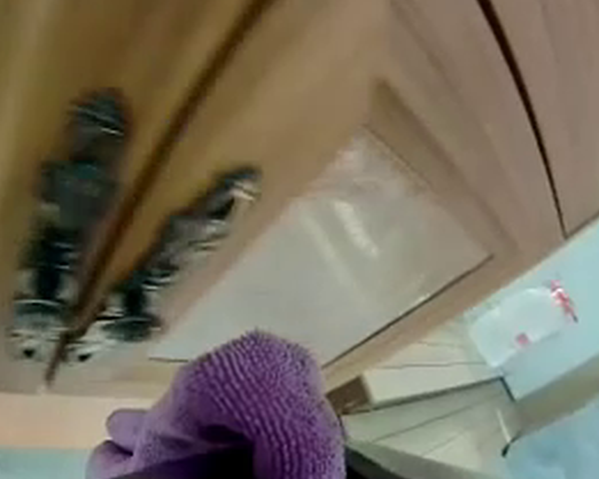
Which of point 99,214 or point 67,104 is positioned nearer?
point 67,104

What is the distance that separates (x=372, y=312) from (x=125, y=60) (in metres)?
0.222

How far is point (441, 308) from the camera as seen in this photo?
27.7 cm

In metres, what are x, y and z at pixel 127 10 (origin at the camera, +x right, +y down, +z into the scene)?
(-0.037, -0.051, 0.065)

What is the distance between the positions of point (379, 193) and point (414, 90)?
0.049 m

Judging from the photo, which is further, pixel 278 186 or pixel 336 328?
pixel 336 328

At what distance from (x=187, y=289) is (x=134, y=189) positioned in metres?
0.066

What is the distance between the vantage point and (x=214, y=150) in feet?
0.332

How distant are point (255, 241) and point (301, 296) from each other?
64mm

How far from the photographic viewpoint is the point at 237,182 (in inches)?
4.45

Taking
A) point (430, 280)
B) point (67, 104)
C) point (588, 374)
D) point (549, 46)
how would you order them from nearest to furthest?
point (67, 104)
point (549, 46)
point (430, 280)
point (588, 374)

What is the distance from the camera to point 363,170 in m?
0.133

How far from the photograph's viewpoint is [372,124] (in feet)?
0.375

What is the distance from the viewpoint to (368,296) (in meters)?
0.226

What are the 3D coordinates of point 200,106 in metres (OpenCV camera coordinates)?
(-0.026, -0.036, 0.089)

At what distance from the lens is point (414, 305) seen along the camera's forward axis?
0.263 metres

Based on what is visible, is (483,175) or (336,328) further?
(336,328)

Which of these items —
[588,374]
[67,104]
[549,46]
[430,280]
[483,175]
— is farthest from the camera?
[588,374]

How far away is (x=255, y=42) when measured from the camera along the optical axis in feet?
0.265

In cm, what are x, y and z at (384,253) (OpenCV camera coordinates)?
(4.6, 0.7, 18.7)

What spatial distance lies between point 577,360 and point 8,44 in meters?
2.807

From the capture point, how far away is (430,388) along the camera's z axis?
1.040m

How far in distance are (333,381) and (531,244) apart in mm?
234
